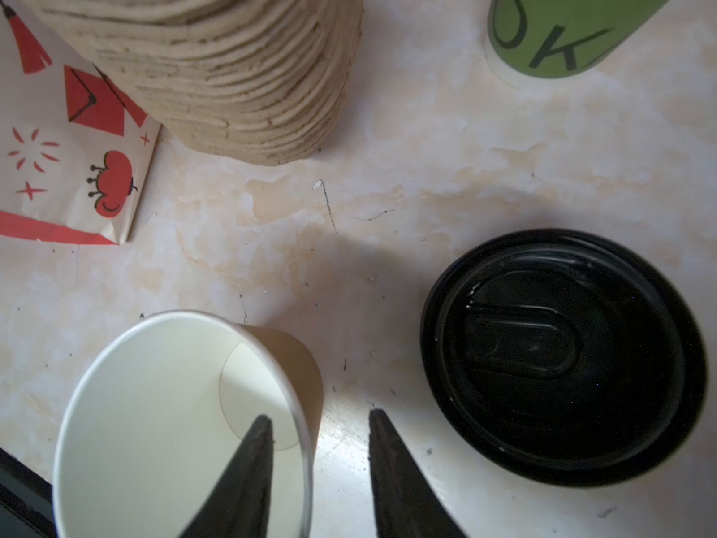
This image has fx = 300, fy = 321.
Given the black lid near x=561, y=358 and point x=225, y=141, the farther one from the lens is the black lid near x=561, y=358.
